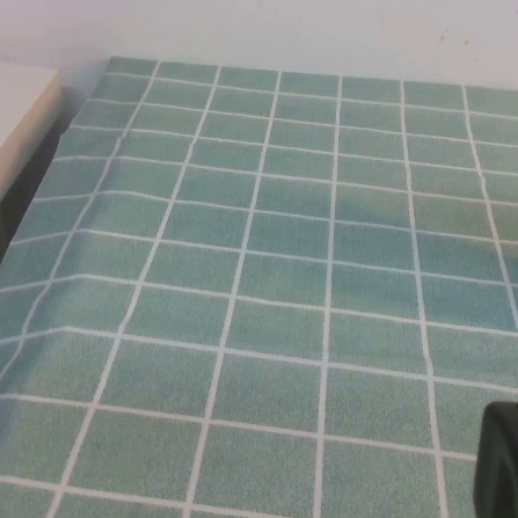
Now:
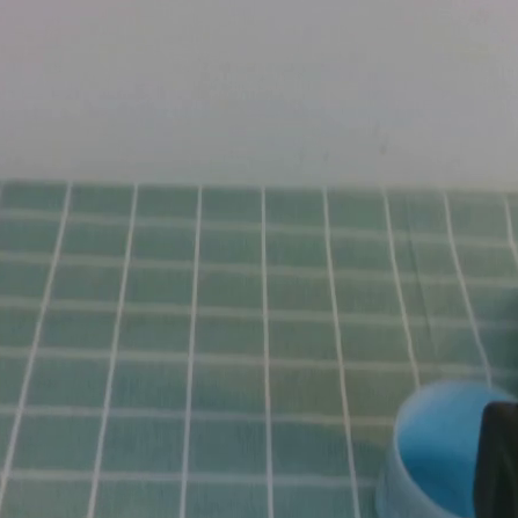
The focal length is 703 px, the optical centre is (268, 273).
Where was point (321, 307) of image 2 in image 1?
[464, 162]
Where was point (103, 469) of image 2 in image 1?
[250, 248]
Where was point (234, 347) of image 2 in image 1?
[377, 181]
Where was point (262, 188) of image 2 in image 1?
[400, 80]
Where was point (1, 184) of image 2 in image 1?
[159, 63]
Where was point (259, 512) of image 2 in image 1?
[406, 293]
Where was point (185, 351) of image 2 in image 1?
[329, 179]
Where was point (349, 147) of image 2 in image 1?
[492, 37]
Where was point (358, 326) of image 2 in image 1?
[503, 177]
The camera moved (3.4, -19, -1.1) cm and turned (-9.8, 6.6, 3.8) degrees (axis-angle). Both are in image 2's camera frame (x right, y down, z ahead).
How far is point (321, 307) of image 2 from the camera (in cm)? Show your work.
In image 1: (464, 162)
Lens distortion: small
With the camera's turn undone = (464, 162) rotated by (9.8, -6.6, -3.8) degrees = (374, 28)
Shift in y = 28 - 307 = -279 px
Pixels from centre = 28 - 273 = -245 px
Depth = (focal length * move down - pixels from centre * move ahead) / shift = (703 * (-19) - (-245) * (-1.1)) / (-279) = (-13357 - 269.5) / (-279) = -13626.5 / (-279) = 48.8 cm
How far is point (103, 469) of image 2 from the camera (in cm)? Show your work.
In image 1: (250, 248)
Lens distortion: small
With the camera's turn undone = (250, 248) rotated by (9.8, -6.6, -3.8) degrees = (161, 129)
Shift in y = 129 - 469 = -340 px
Pixels from centre = 129 - 273 = -144 px
Depth = (focal length * move down - pixels from centre * move ahead) / shift = (703 * (-19) - (-144) * (-1.1)) / (-340) = (-13357 - 158.4) / (-340) = -13515.4 / (-340) = 39.8 cm
